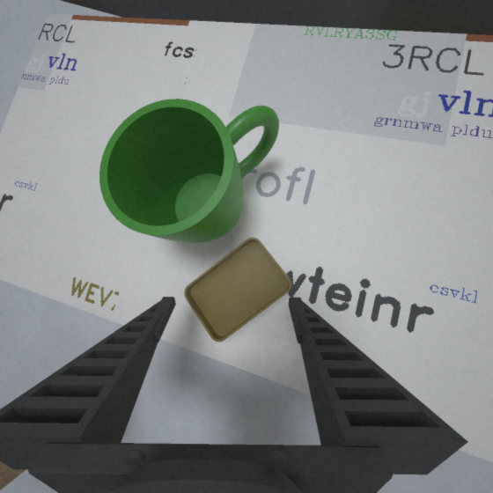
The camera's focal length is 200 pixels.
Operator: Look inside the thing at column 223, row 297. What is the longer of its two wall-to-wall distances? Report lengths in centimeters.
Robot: 6.9
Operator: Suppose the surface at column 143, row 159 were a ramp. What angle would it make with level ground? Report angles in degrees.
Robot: 87
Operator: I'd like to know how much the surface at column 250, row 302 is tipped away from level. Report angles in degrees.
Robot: 0
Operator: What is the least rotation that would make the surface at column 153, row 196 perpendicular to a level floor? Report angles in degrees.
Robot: 7
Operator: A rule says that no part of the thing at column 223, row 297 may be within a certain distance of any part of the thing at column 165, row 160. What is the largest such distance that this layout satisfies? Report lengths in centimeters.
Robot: 1.3
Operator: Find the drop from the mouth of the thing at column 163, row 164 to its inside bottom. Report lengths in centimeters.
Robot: 6.2
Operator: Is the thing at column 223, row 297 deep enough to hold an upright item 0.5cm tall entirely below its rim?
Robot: yes
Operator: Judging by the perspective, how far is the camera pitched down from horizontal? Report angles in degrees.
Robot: 79
